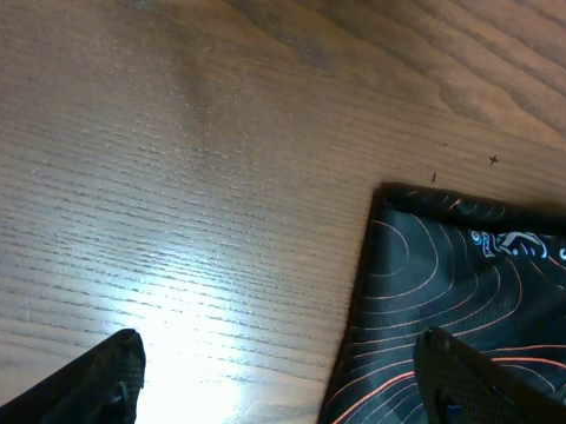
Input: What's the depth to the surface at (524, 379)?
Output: around 27.3 centimetres
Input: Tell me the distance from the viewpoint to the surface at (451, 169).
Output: around 21.6 centimetres
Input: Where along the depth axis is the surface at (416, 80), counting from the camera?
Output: around 19.7 centimetres
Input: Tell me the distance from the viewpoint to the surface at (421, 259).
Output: around 22.6 centimetres
